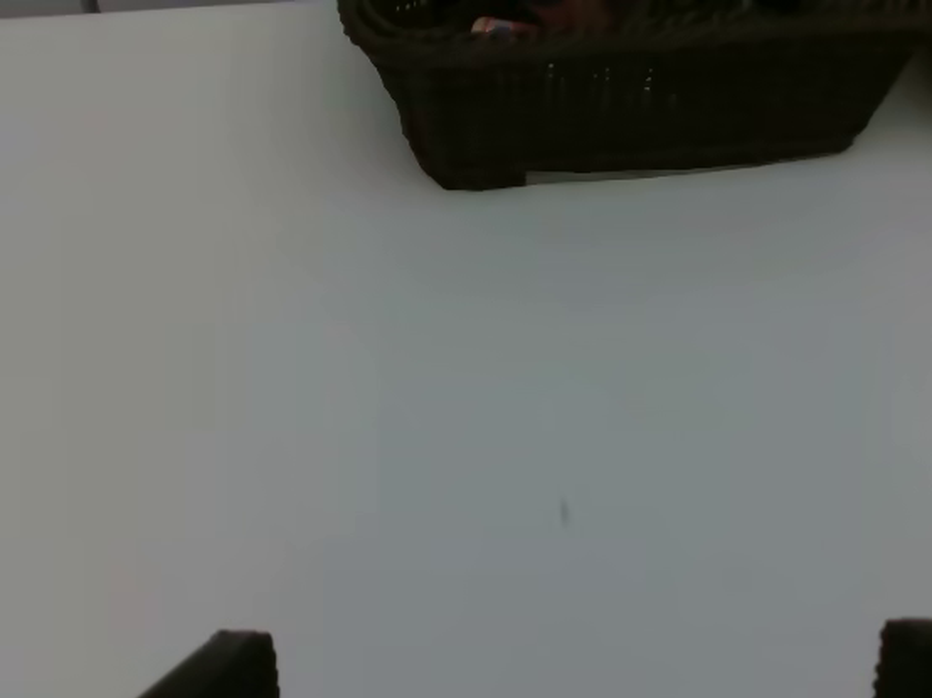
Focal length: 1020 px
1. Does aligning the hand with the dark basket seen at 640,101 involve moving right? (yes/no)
yes
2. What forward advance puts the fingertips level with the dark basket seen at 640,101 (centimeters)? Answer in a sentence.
Projected onto the approach axis, the distance from the fingertips to the dark basket seen at 640,101 comes to 41.3 centimeters.
